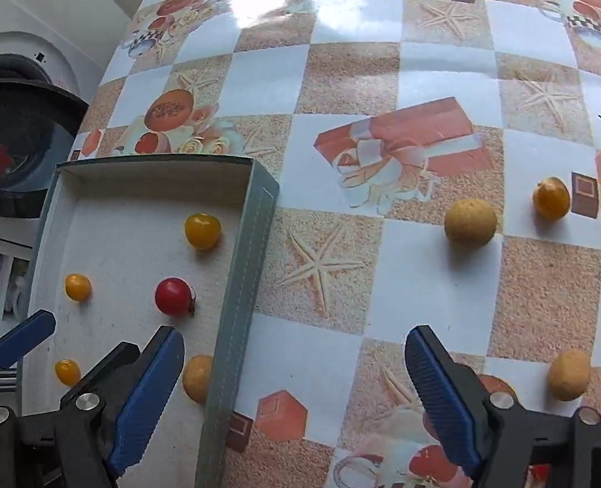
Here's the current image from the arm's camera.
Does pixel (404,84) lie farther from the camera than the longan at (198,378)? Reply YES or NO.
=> YES
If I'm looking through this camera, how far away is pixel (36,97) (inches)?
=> 15.5
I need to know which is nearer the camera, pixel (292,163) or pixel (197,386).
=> pixel (197,386)
